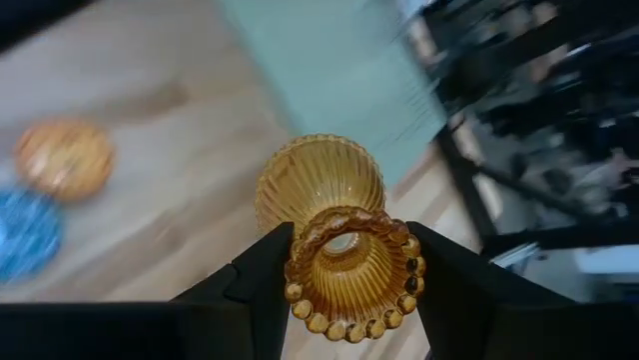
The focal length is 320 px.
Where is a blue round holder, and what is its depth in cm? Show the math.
Pixel: (30, 215)
Edge pixels: (30, 191), (30, 274)
Apparent size = 274 - 191 = 83 px
Real size: about 5.4 cm
Depth = focal length * real size / apparent size = 320 * 5.4 / 83 = 20.8 cm
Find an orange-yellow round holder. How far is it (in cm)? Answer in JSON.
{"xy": [355, 265], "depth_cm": 10.1}
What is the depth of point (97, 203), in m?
0.275
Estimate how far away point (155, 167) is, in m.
0.318
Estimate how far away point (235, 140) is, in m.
0.392
